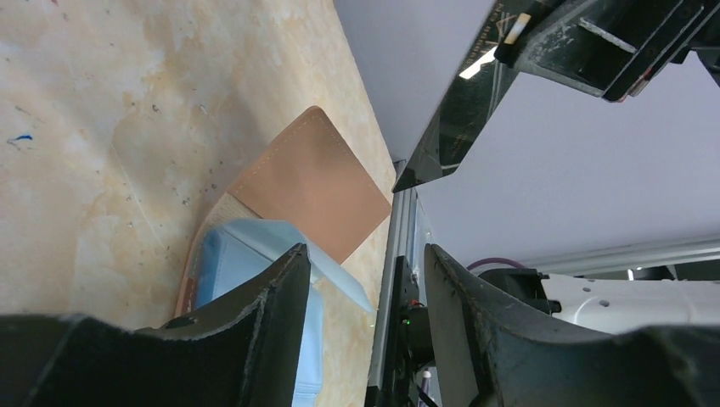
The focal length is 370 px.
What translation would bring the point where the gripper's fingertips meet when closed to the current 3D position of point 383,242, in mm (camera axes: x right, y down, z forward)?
(20, 25, 278)

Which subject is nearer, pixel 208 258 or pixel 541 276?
pixel 208 258

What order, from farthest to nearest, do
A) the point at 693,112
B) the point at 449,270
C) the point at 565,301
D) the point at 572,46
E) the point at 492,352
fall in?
1. the point at 693,112
2. the point at 565,301
3. the point at 572,46
4. the point at 449,270
5. the point at 492,352

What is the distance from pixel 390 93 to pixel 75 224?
49.8cm

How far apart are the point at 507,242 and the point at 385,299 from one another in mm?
413

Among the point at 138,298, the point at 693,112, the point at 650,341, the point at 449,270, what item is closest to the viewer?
the point at 650,341

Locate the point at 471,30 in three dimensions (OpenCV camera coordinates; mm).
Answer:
(144, -237, 496)

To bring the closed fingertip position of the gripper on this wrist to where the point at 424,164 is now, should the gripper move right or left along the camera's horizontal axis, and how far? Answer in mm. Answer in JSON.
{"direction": "right", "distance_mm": 25}

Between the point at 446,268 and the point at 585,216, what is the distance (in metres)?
0.653

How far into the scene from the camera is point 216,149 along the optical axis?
0.187 m

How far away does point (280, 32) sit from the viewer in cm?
28.2

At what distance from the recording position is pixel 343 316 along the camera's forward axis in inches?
11.29

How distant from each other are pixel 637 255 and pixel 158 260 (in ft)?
2.526

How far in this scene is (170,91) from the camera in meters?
0.165

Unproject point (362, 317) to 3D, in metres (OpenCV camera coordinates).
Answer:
(-0.003, 0.101, 0.324)

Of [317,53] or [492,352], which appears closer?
[492,352]

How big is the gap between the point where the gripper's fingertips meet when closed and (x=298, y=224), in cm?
6.2

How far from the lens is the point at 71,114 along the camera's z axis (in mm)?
122

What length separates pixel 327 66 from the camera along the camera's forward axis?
1.201ft

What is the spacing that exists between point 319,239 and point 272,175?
54 millimetres

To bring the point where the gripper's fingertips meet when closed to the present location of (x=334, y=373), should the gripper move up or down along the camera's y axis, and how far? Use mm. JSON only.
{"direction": "down", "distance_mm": 99}

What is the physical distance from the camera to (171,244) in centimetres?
14.9

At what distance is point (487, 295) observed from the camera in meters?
0.091

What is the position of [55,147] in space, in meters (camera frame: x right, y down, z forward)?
(-0.098, -0.018, 0.115)

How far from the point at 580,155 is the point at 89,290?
25.43 inches

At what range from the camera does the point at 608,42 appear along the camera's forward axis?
0.553ft
